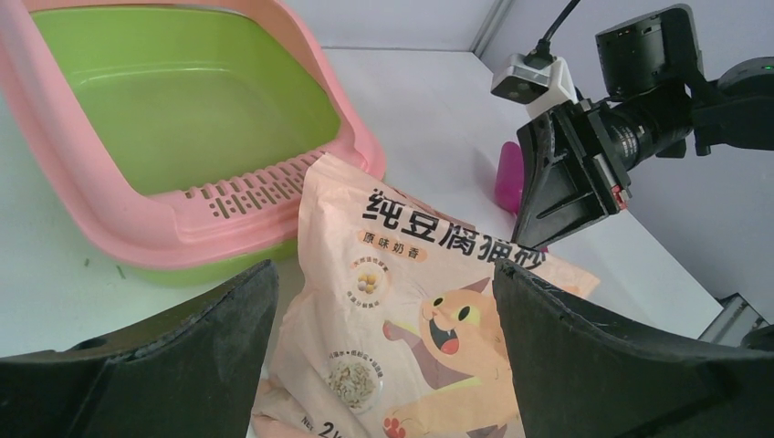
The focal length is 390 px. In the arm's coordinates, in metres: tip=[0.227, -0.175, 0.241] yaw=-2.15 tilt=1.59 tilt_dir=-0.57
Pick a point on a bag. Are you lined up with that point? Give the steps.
Bag: pixel (391, 367)
Going straight down, the gripper lands at: (290, 417)
Offset right in the picture ~ 0.062 m
Offset up in the picture ~ 0.025 m
Picture right, in the arm's axes = (cos(yaw), sin(yaw)) = (cos(-2.15), sin(-2.15)) = (-0.547, -0.837)
Picture up, in the arm's axes = (-sin(yaw), cos(yaw)) = (0.837, -0.547)
Move = offset right * picture right + offset up * picture up = 0.062 * (-0.547, -0.837) + 0.025 * (0.837, -0.547) = (-0.013, -0.066) m
Target = tip + move = (0.227, -0.175) + (-0.013, -0.066) = (0.214, -0.241) m
Length of the move = sqrt((-0.013)**2 + (-0.066)**2) = 0.067 m
Lined up (within 0.02 m)? 0.067 >= 0.02, so no
